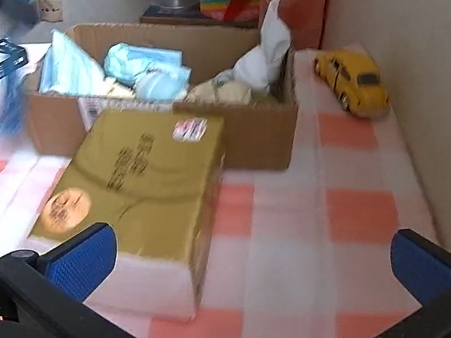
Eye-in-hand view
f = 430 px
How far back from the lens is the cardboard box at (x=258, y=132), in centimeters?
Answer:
32.4
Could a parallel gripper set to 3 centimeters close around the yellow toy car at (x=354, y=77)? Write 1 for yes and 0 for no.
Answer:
0
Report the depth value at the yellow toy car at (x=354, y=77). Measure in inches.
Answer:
16.6
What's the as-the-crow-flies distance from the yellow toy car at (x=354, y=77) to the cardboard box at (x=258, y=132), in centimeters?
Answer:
14.9
